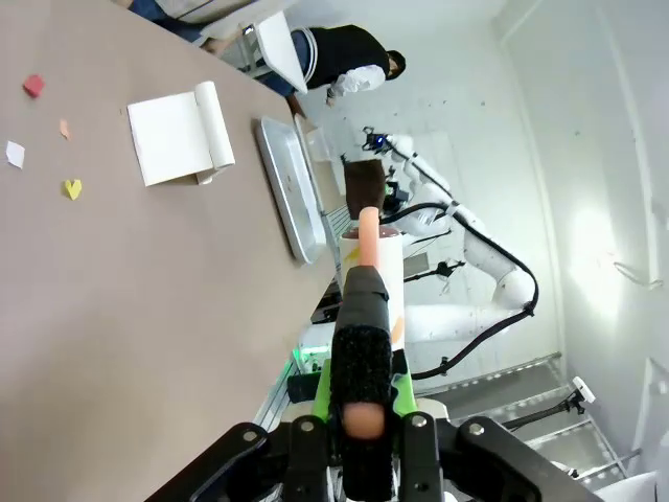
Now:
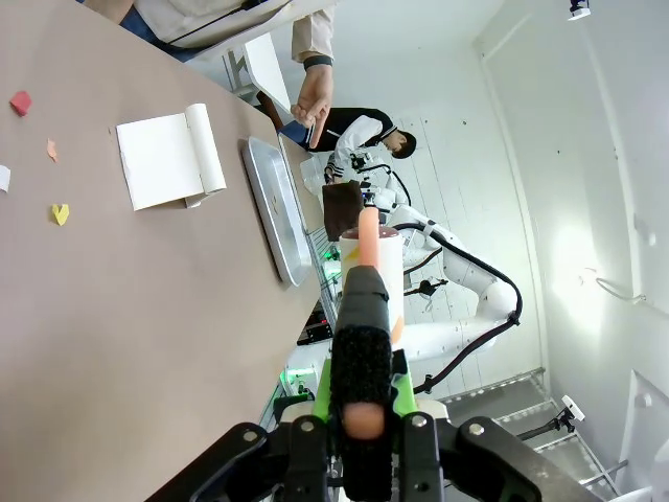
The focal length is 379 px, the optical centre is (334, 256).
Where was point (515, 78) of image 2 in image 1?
[533, 60]
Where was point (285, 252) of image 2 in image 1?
[299, 231]
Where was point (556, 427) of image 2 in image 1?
[566, 408]
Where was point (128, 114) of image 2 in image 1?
[138, 94]
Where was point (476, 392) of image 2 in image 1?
[492, 376]
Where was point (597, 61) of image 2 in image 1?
[614, 43]
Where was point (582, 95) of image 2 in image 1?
[600, 77]
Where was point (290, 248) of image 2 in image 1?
[304, 227]
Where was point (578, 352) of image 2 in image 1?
[595, 337]
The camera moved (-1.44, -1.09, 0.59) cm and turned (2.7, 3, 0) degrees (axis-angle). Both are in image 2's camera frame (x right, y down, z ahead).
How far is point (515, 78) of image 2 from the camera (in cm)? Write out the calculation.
Same point in image 1: (533, 60)
Lens distortion: too large to triangulate
Depth by eye ≈ 293.4 cm
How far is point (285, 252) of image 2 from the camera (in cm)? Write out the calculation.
Same point in image 1: (299, 231)
Lens distortion: small
With the camera's turn undone = (299, 231) rotated by (-2.7, -3, 0) degrees = (279, 249)
Parallax in x = 279 − 285 = -6 px, too small to triangulate
Depth by eye ≈ 94.0 cm
